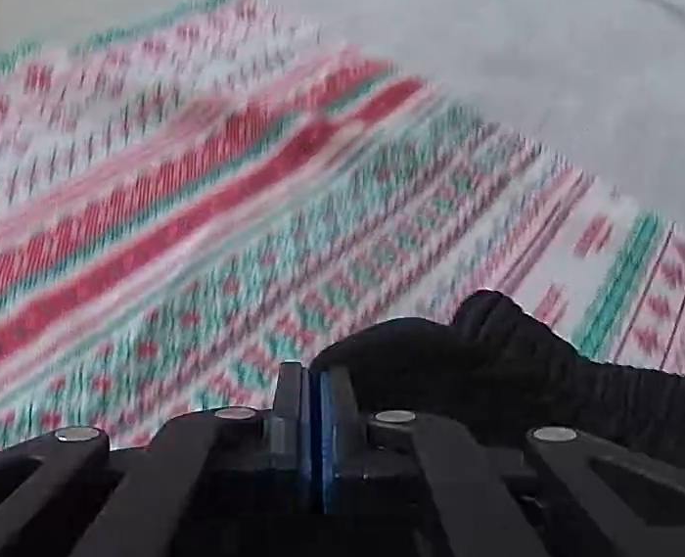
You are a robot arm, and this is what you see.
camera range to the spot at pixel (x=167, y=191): 29.0 centimeters
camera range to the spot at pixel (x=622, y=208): 36.8 centimeters
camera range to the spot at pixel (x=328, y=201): 30.9 centimeters
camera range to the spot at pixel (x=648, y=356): 28.6 centimeters
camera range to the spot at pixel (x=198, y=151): 31.3 centimeters
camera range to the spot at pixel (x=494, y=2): 56.5 centimeters
